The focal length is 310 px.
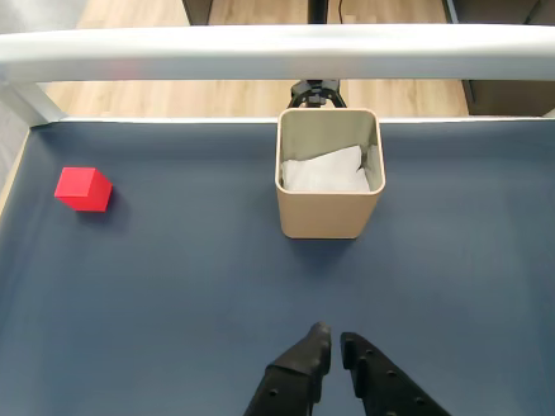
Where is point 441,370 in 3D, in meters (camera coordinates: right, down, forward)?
(0.118, 0.118, 0.210)

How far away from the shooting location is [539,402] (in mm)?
198

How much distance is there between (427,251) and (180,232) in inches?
8.10

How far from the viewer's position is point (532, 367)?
0.208 m

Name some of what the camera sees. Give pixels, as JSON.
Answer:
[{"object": "silvery paper-lined box", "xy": [328, 207]}, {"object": "small red cube", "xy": [82, 188]}]

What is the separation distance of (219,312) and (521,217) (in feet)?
0.854

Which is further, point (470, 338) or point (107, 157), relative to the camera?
point (107, 157)

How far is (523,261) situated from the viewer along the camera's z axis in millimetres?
240

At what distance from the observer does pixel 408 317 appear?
227 millimetres

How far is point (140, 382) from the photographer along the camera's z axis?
0.712 ft

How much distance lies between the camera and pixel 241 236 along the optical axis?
0.861 feet

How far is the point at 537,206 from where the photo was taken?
0.851ft

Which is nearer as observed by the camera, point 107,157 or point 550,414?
point 550,414

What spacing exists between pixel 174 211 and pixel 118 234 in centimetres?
5.0

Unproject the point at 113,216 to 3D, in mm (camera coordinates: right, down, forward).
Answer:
(-142, 9, 276)

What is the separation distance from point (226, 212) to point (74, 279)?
0.134 m

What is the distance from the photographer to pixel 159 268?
0.834 ft
